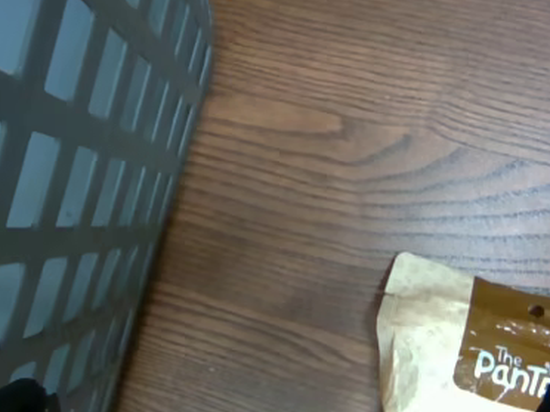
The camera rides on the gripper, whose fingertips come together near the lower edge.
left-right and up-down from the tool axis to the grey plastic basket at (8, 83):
3 inches to the left, then 2 inches up
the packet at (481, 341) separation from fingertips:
7 inches
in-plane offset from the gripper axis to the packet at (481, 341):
4 inches to the right, then 3 inches down
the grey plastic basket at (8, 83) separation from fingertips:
4 inches
